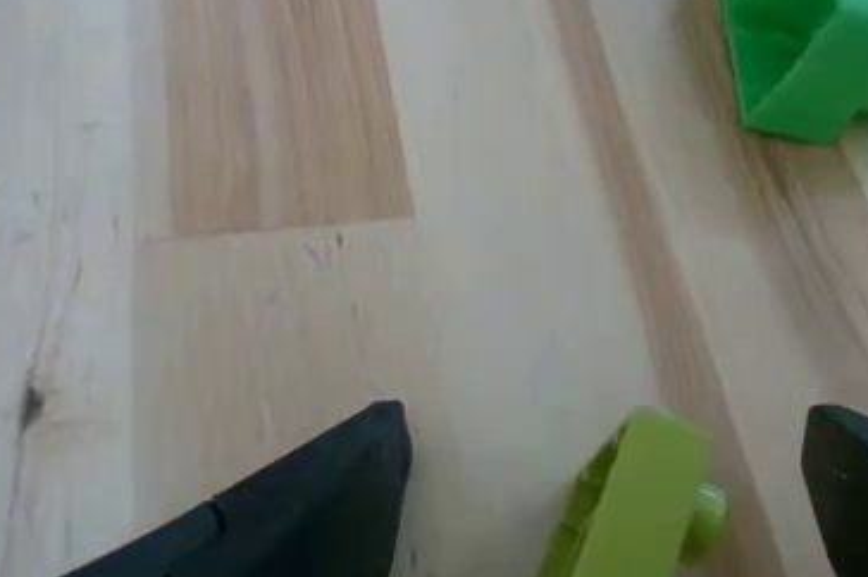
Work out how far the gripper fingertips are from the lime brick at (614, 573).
Roughly 2.5 centimeters.
